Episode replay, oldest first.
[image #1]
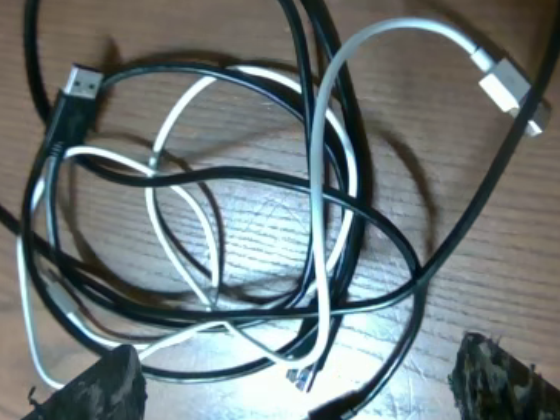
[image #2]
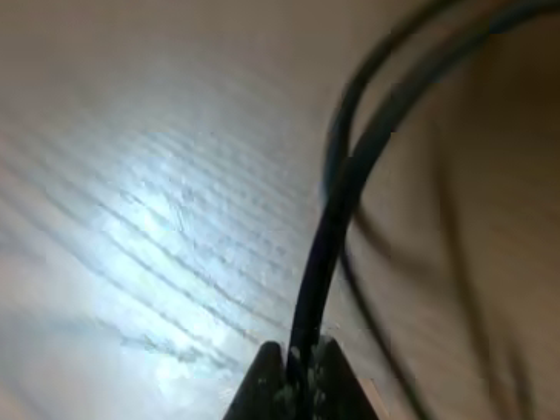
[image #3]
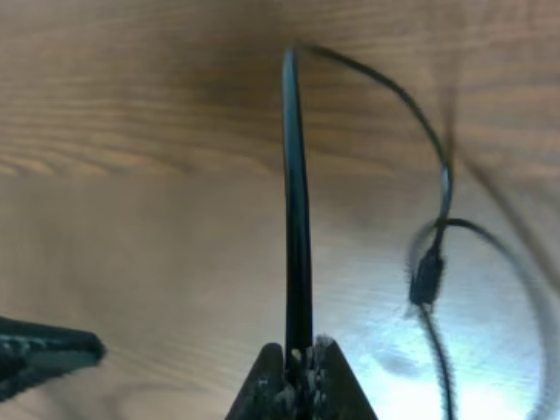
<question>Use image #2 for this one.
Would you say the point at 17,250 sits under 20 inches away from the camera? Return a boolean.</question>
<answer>true</answer>
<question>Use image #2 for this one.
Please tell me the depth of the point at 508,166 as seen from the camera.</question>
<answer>5.8 inches</answer>
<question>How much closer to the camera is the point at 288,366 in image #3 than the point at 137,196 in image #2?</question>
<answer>3.3 inches</answer>
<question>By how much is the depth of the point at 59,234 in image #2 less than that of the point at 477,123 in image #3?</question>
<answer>5.1 inches</answer>
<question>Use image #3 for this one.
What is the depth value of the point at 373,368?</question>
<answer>13.4 inches</answer>
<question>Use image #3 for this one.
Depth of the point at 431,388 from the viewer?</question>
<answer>12.7 inches</answer>
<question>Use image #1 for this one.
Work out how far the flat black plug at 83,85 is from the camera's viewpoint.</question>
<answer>7.8 inches</answer>
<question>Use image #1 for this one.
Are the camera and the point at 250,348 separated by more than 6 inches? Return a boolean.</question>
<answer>true</answer>
